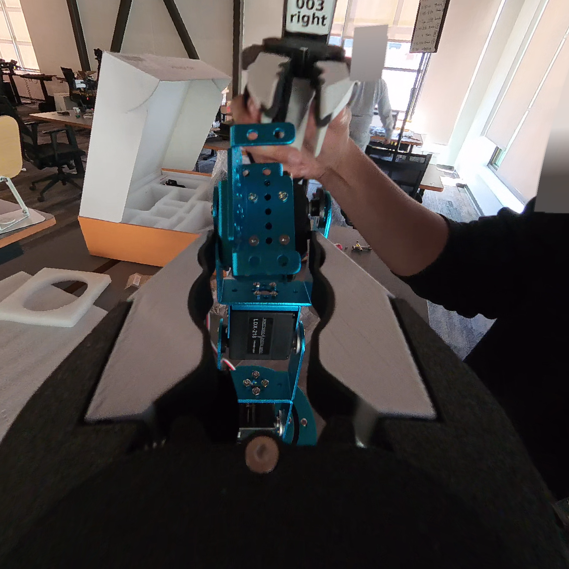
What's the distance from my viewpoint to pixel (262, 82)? It's 6.9 in away.
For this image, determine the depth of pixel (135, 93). I'd say 15.0 in.
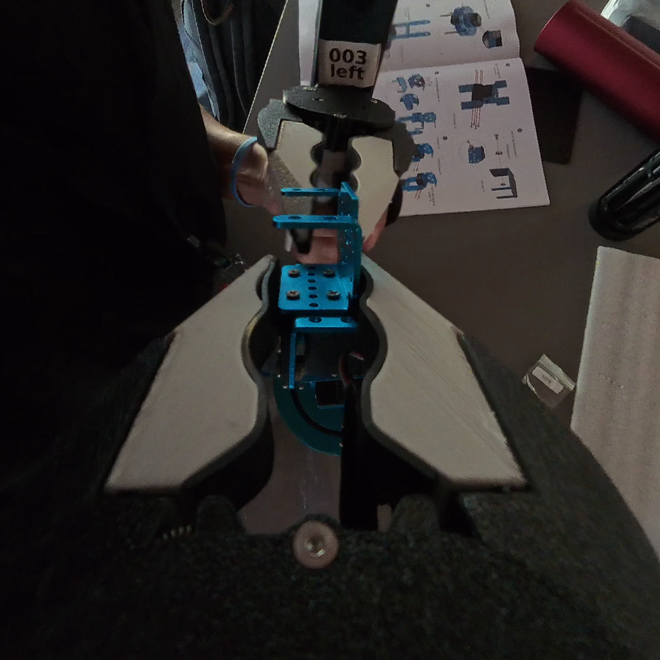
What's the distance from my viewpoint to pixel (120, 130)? It's 8.5 in away.
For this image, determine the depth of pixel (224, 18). I'd say 30.9 in.
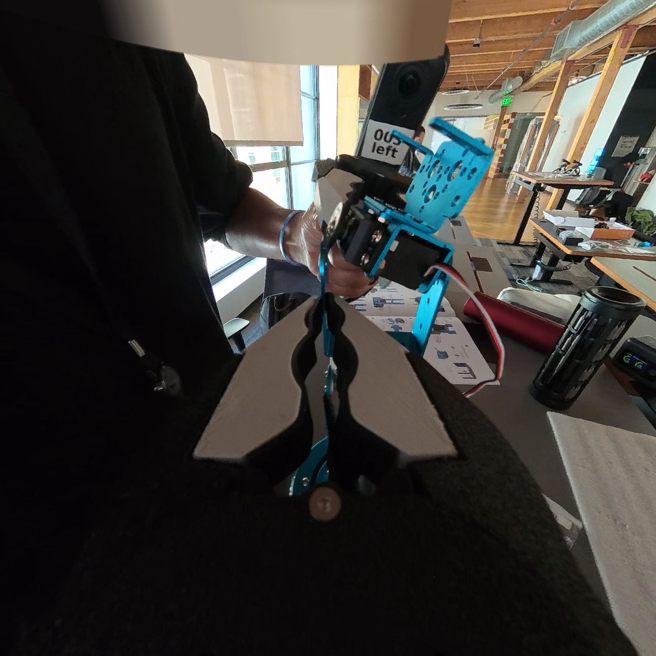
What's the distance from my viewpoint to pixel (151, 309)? It's 9.7 in away.
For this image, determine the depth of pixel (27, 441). I'd say 6.6 in.
